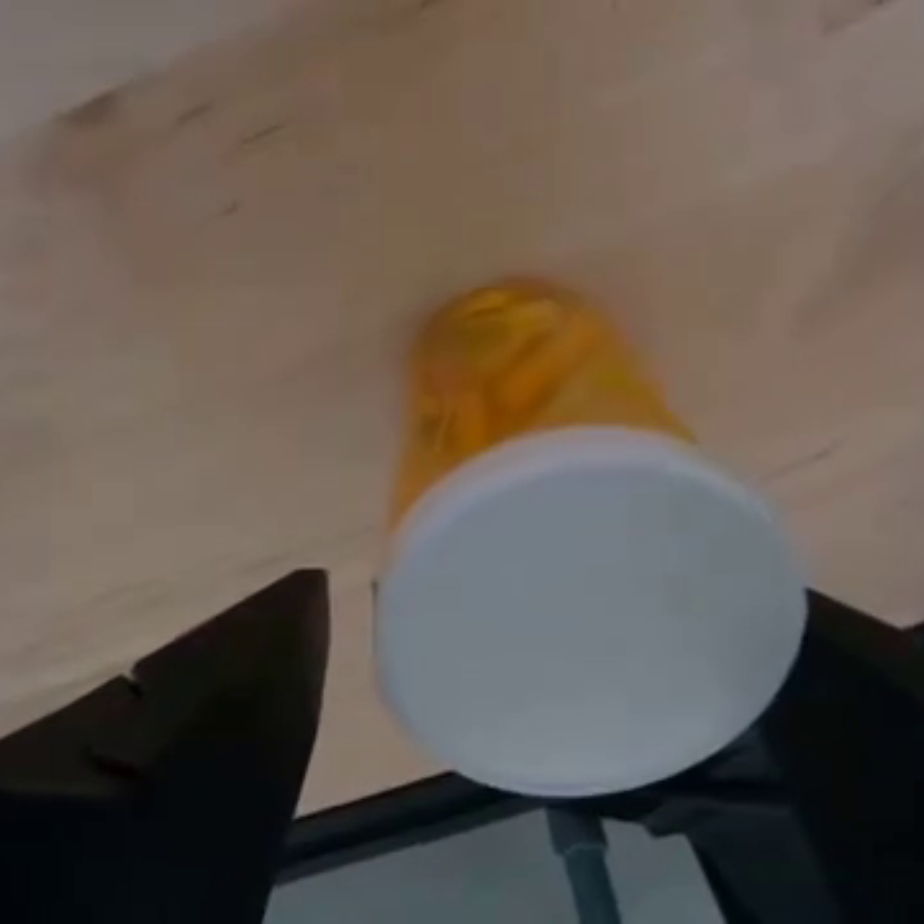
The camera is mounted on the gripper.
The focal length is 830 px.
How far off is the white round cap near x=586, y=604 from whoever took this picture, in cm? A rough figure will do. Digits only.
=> 9
